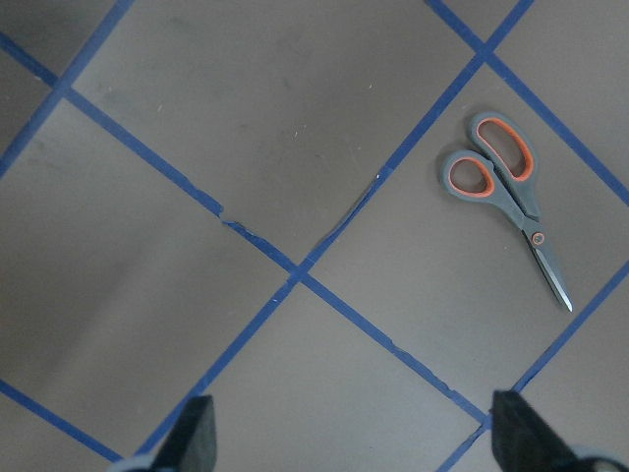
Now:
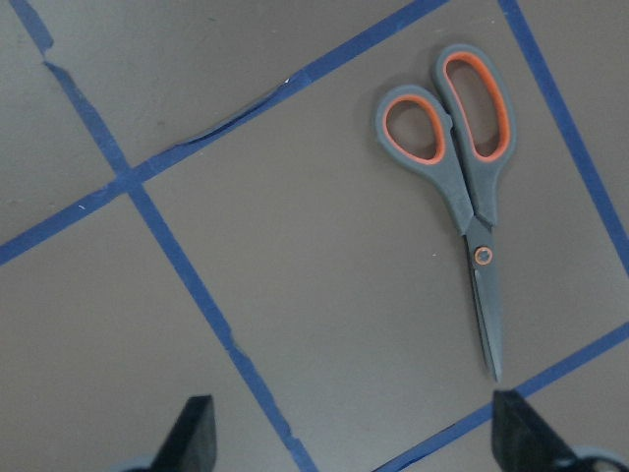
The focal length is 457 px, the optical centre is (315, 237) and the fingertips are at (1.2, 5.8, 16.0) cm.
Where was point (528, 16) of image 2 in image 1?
[520, 75]
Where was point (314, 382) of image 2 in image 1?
[453, 352]
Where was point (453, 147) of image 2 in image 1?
[498, 179]
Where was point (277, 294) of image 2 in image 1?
[413, 308]
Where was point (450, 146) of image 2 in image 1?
[496, 179]
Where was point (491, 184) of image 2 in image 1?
[530, 192]
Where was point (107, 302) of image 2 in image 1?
[310, 352]
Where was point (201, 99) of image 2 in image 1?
[327, 207]
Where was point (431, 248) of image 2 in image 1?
[502, 244]
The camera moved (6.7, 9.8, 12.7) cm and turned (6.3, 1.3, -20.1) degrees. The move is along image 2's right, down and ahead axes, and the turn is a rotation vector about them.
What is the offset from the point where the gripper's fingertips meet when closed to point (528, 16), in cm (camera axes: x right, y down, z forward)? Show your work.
Same point in image 1: (520, 75)
Lens distortion: small
Corrected for the turn = (520, 75) rotated by (-6.3, -1.3, 20.1) degrees = (536, 205)
Shift in y = 205 − 16 = 189 px
Pixels from centre = 205 − 237 = -32 px
Depth = (focal length × move down − pixels from centre × move ahead) ÷ shift = (457 × 9.8 − (-32) × 12.7) ÷ 189 = (4478.6 − (-406.4)) ÷ 189 = 4885 ÷ 189 = 25.8 cm
Right of the camera = (x − centre x) × depth ÷ focal length = (528 − 315) × 25.8 ÷ 457 = 12.0 cm
Down from the camera = (y − centre y) × depth ÷ focal length = (16 − 237) × 25.8 ÷ 457 = -12.5 cm
Offset = (right, down, depth) − fingertips = (12.0, -12.5, 25.8) − (1.2, 5.8, 16.0) = (10.8, -18.3, 9.8) cm
Would closing now pinch that exact spot? no
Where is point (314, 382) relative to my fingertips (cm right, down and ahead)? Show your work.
Same point in image 1: (453, 352)
Lens distortion: small
Corrected for the turn = (453, 352) rotated by (-6.3, -1.3, 20.1) degrees = (389, 446)
Shift in x = 389 − 314 = 75 px
Pixels from centre = 389 − 315 = 74 px
Depth = (focal length × move right − pixels from centre × move ahead) ÷ shift = (457 × 6.7 − 74 × 12.7) ÷ 75 = (3061.9 − 939.8) ÷ 75 = 2122.1 ÷ 75 = 28.3 cm
Right of the camera = (x − centre x) × depth ÷ focal length = (314 − 315) × 28.3 ÷ 457 = -0.1 cm
Down from the camera = (y − centre y) × depth ÷ focal length = (382 − 237) × 28.3 ÷ 457 = 9.0 cm
Offset = (right, down, depth) − fingertips = (-0.1, 9.0, 28.3) − (1.2, 5.8, 16.0) = (-1.3, 3.2, 12.3) cm
Would closing now pinch that exact spot? no
